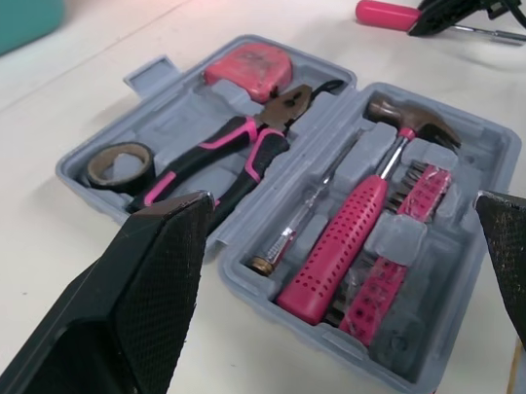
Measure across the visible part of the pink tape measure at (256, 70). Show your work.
Actual span ≈ 6.2 cm
Edges: (221, 58), (290, 82)
Span in pixels = √((290 − 221)² + (82 − 58)²) = 73 px
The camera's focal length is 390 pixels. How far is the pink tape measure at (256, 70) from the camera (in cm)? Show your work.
Depth = focal length × actual span ÷ span in pixels = 390 × 6.2 ÷ 73 = 33.1 cm
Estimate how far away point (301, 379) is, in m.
0.188
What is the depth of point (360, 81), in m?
0.346
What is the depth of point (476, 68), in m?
0.369
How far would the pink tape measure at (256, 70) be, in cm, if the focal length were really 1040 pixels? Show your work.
Depth = focal length × actual span ÷ span in pixels = 1040 × 6.2 ÷ 73 = 88.3 cm
